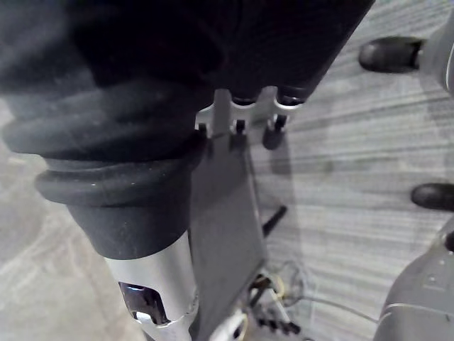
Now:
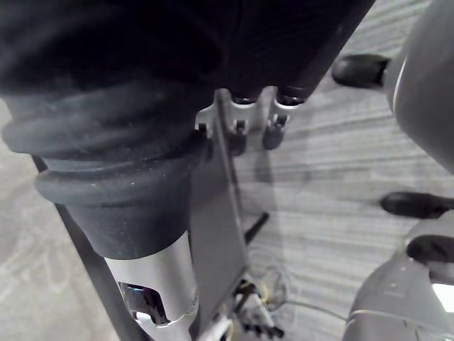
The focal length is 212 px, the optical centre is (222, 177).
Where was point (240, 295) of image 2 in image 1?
[256, 290]
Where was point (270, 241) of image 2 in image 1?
[288, 235]
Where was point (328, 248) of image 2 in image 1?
[349, 243]
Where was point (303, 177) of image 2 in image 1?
[325, 168]
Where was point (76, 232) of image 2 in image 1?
hidden
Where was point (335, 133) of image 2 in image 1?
[361, 121]
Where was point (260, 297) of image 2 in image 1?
[276, 292]
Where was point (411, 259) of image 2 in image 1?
[451, 253]
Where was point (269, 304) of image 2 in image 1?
[285, 299]
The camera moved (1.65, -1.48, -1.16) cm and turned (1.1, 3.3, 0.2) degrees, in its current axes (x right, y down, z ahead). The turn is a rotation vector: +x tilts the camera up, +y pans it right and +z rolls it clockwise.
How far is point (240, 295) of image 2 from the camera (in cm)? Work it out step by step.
Match in image 1: (256, 290)
Lens distortion: small
Without the rotation = (256, 290) rotated by (-1.1, -3.3, -0.2) degrees = (244, 294)
Parallax in x = 244 - 240 = 4 px, too small to triangulate
Estimated depth ≈ 92.7 cm
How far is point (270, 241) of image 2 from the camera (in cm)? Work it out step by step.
Match in image 1: (288, 235)
Lens distortion: small
Without the rotation = (288, 235) rotated by (-1.1, -3.3, -0.2) degrees = (275, 238)
Parallax in x = 275 - 270 = 5 px, too small to triangulate
Estimated depth ≈ 85.9 cm
